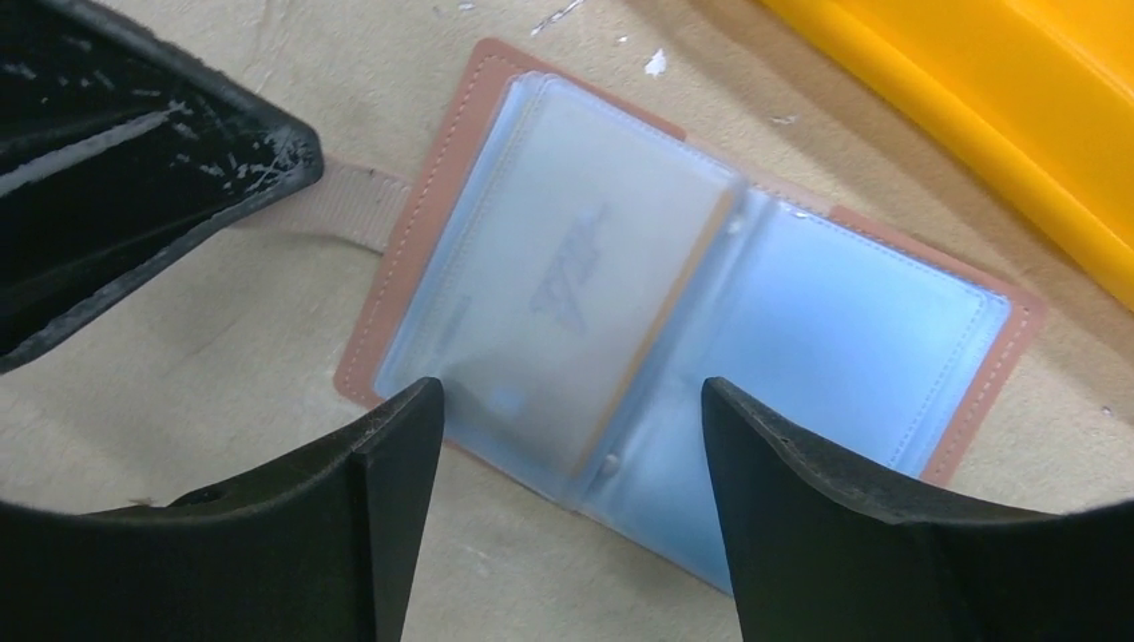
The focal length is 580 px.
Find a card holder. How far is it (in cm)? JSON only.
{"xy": [607, 270], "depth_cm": 15.7}
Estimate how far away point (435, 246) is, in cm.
16.0
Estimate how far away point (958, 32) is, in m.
0.111
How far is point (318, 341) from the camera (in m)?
0.165
